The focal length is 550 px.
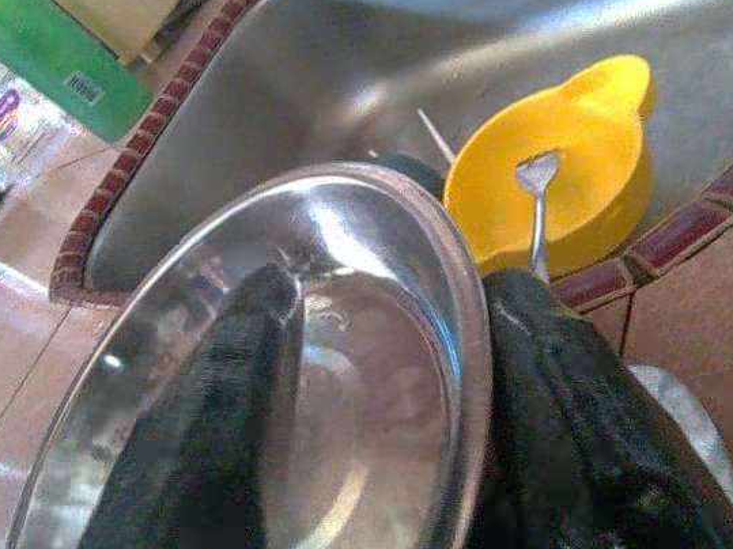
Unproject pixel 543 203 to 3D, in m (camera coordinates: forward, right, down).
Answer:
(0.268, 0.086, -0.035)

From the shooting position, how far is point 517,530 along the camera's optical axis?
0.062 m

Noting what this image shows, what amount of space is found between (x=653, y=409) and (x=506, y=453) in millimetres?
18

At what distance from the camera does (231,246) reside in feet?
0.580

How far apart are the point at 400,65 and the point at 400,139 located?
0.216ft

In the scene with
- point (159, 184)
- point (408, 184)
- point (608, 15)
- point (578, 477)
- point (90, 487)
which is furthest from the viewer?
point (159, 184)

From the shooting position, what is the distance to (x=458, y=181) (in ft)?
1.020

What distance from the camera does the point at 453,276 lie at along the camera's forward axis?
99 millimetres

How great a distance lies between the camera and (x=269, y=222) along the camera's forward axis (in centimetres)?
16.7

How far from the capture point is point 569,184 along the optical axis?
0.932 feet

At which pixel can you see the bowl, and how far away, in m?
[367,390], 0.142 m

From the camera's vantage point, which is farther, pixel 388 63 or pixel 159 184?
pixel 388 63

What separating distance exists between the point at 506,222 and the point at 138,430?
0.264 meters

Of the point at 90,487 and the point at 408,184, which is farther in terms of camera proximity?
the point at 90,487

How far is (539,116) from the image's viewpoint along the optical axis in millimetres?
308

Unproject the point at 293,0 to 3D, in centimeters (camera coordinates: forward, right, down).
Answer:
(45.2, -6.2, -23.0)

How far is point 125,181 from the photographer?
1.312ft

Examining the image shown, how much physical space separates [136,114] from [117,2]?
0.364 ft
